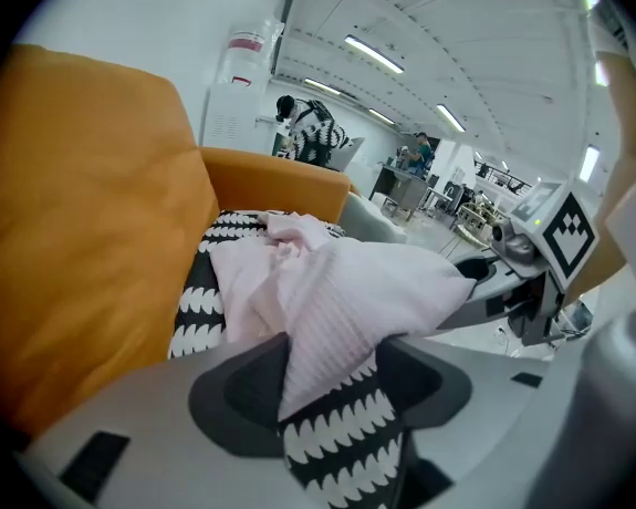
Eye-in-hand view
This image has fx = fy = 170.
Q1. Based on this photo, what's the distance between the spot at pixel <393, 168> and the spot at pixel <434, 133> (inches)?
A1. approx 172.8in

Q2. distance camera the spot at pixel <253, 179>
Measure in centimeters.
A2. Roughly 43.3cm.

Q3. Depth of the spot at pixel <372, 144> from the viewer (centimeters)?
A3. Close to 524.9cm.

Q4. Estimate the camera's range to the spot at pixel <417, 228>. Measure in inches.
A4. It's 118.1in away.

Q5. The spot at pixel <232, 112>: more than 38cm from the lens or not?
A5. yes

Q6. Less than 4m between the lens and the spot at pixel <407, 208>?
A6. yes

